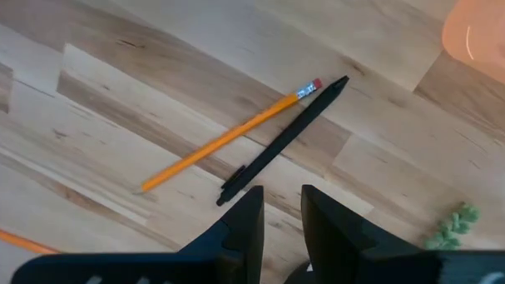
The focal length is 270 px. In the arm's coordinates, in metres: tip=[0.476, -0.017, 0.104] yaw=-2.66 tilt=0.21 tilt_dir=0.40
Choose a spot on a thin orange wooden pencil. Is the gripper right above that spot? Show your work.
Thin orange wooden pencil: pixel (0, 234)
Where the gripper would land: (302, 130)
Gap right in the picture ≈ -0.324 m
Gap up in the picture ≈ -0.134 m
Picture right, in the arm's axes = (cos(yaw), sin(yaw)) = (cos(-2.66), sin(-2.66)) = (-0.886, -0.463)
Picture up, in the arm's axes = (-sin(yaw), cos(yaw)) = (0.463, -0.886)
Move = gap right * picture right + gap up * picture up = -0.324 * (-0.886, -0.463) + (-0.134) * (0.463, -0.886) = (0.225, 0.269) m
Goal = tip + move = (0.476, -0.017) + (0.225, 0.269) = (0.701, 0.252) m
Distance to move = sqrt(0.225^2 + 0.269^2) = 0.351 m
Lined up (within 0.02 m)? 0.351 >= 0.02, so no
